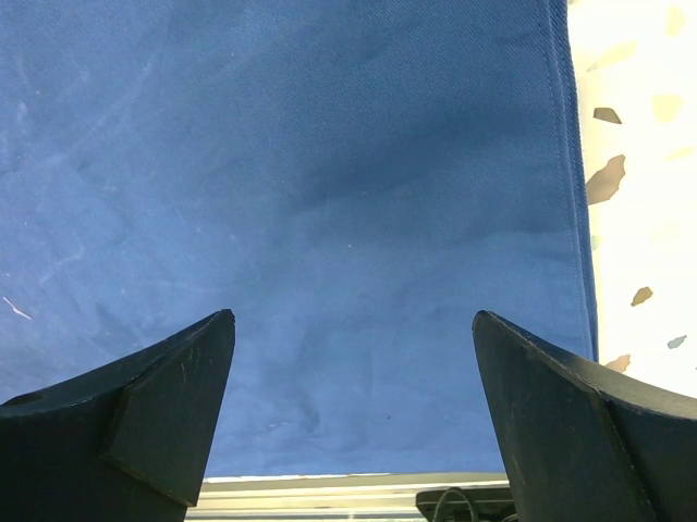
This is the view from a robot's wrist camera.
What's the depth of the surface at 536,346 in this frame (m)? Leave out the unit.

0.105

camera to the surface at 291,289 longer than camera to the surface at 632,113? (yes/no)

yes

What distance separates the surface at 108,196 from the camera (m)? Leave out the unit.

0.183

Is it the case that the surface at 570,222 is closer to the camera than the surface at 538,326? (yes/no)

yes

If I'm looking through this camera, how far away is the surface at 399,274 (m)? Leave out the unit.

0.191

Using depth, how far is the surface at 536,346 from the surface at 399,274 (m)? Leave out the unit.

0.092

